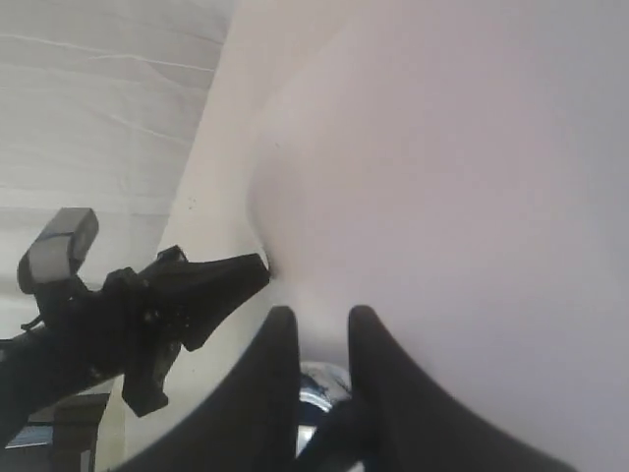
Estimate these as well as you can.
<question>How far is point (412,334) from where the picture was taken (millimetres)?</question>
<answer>201 mm</answer>
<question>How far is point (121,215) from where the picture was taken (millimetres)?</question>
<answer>948 mm</answer>
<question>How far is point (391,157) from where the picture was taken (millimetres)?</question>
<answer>221 mm</answer>
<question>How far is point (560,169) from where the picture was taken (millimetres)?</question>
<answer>143 mm</answer>
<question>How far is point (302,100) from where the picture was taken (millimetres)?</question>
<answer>315 mm</answer>
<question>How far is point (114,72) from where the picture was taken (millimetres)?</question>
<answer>660 mm</answer>
